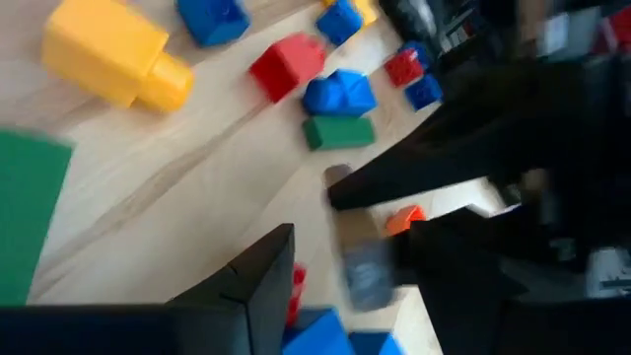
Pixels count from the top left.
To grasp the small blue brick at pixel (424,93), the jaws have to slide right.
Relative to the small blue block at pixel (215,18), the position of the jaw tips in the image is lower.
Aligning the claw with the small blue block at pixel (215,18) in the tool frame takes 2.8 inches to the left and 3.1 inches up.
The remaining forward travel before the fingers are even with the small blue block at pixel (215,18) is 4.6 inches.
